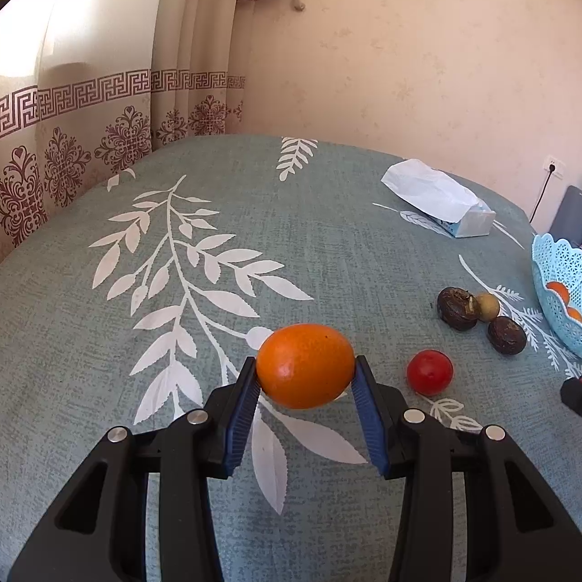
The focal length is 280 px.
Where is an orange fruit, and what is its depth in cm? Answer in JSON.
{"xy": [304, 364], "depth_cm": 9.9}
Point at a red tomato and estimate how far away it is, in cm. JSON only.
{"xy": [430, 370], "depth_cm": 14.9}
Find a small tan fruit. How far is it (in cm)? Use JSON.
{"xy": [488, 301], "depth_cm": 20.4}
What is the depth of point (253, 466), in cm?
11.5
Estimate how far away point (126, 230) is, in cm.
22.7
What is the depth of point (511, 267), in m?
0.30
